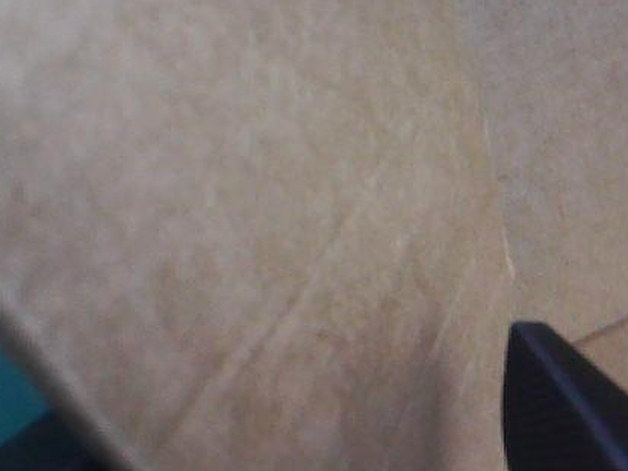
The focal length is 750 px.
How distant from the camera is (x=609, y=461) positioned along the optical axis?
8.0 cm

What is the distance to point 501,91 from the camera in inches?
9.13

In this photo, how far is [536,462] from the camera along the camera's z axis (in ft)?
0.344

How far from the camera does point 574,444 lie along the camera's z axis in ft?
0.296

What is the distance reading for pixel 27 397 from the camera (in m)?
0.258

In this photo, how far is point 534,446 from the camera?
0.343 feet

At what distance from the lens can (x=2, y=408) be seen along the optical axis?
10.19 inches

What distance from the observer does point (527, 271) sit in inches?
9.52

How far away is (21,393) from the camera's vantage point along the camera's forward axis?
0.847 ft
